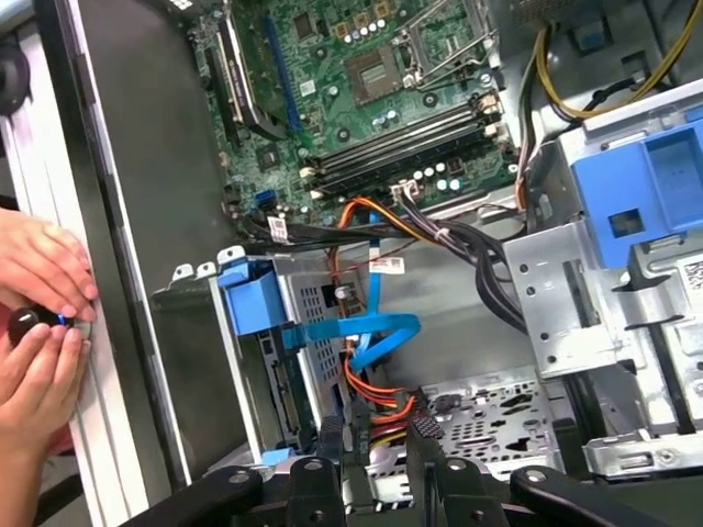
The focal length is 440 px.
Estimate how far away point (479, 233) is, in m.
0.28
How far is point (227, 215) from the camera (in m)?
0.39
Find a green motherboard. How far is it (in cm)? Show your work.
Location: (377, 88)
Edges: (213, 123), (494, 79)
Apparent size = sqrt((494 - 213)**2 + (123 - 79)**2) = 284 px
Physical size ~ 25.1 cm
Distance from the camera = focal length * physical size / apparent size = 440 * 25.1 / 284 = 38.9 cm
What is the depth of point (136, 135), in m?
0.29
